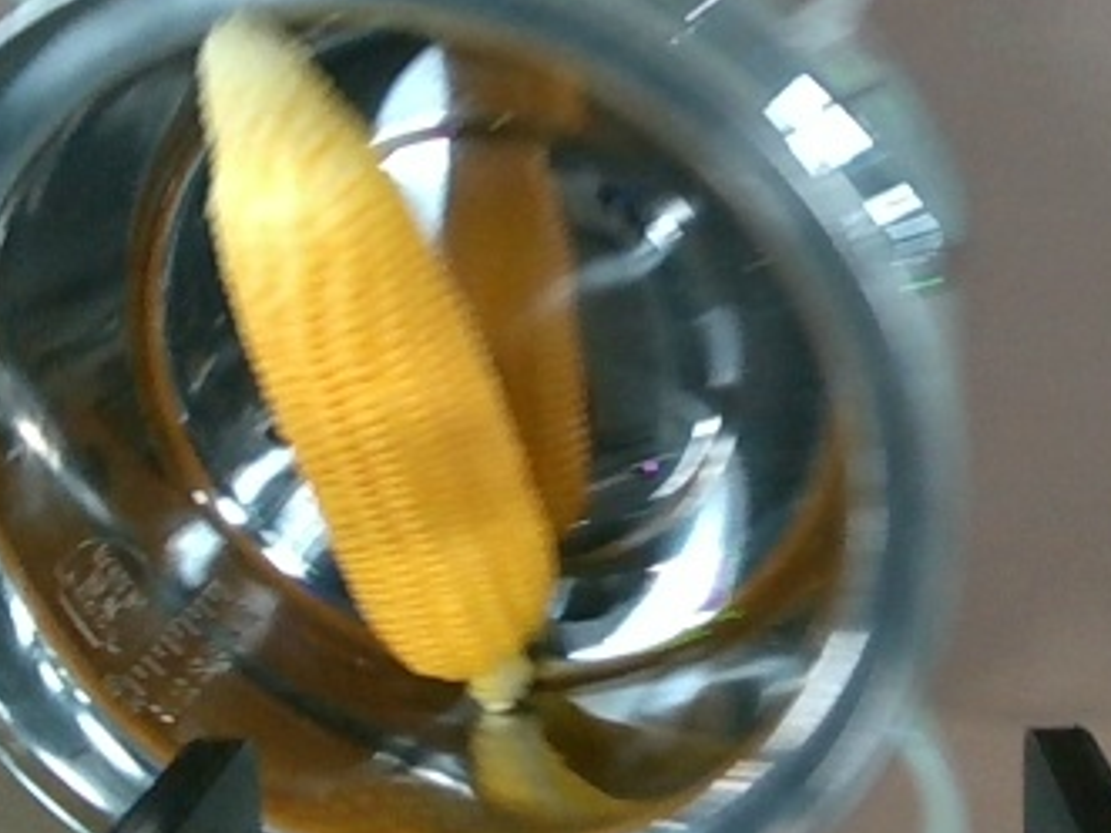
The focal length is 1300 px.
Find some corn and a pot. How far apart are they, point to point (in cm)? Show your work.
Corn: at (374, 364), depth ≈ 23.6 cm
Pot: at (901, 424), depth ≈ 24.0 cm
Difference in the image plane ≈ 9.7 cm
Depth difference = 24.0 − 23.6 = 0.4 cm
Total distance = √(difference in the image plane² + depth difference²) = √(9.7² + 0.4²) = 9.7 cm
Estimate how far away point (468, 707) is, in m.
0.317
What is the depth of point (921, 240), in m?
0.258
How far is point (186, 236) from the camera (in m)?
0.307
